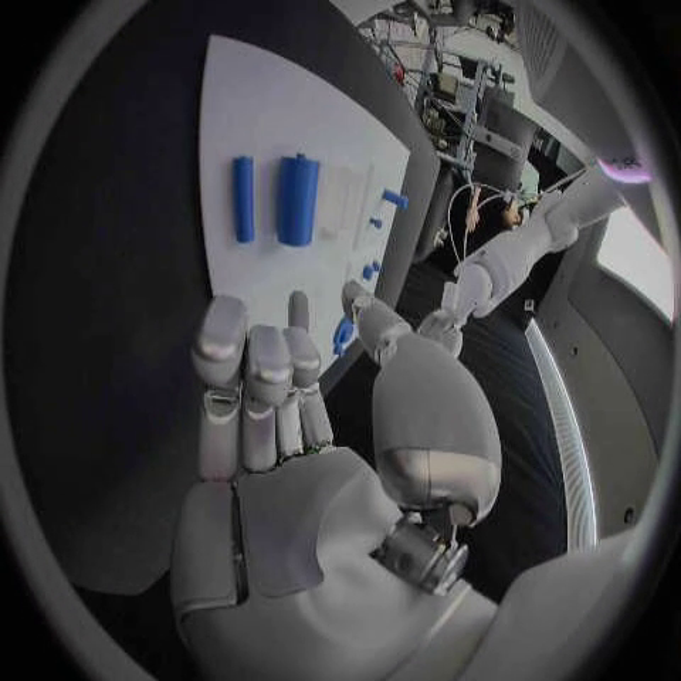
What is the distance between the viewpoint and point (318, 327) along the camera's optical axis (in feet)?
1.027

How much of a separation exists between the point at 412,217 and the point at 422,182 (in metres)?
0.094

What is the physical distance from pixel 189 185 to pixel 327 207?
0.488 ft

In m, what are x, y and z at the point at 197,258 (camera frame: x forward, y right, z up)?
(0.116, -0.103, 0.049)

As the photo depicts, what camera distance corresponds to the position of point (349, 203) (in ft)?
0.763

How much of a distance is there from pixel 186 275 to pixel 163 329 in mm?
39

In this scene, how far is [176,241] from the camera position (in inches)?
3.83

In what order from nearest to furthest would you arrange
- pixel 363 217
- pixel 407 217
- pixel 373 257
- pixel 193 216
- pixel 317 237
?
1. pixel 193 216
2. pixel 317 237
3. pixel 363 217
4. pixel 373 257
5. pixel 407 217

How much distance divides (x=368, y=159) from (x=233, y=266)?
0.212 meters

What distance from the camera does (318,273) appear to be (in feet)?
0.813

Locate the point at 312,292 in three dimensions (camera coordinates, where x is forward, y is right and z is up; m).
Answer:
(0.257, -0.031, 0.052)

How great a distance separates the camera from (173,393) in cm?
13.9

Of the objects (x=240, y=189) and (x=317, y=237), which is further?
(x=317, y=237)

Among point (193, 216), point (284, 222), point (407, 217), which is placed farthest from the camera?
point (407, 217)

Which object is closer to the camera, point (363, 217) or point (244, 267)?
point (244, 267)

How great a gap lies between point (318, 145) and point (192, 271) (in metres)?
0.146

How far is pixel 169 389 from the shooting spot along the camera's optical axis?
0.134 meters

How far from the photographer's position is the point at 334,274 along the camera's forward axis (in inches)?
11.19

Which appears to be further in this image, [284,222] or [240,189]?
[284,222]

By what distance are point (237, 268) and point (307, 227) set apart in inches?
2.59

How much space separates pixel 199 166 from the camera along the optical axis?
0.275ft

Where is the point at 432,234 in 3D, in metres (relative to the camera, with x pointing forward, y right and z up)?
(1.395, 0.810, 0.714)

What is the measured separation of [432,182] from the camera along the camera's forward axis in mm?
544
